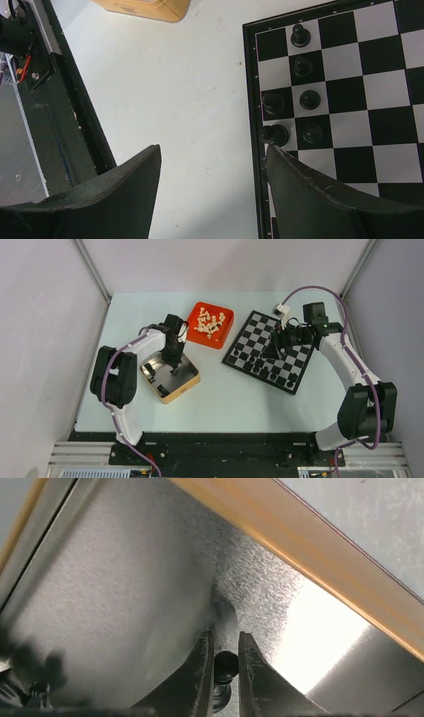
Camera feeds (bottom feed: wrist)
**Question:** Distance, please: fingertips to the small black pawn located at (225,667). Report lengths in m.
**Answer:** 0.015 meters from the fingertips.

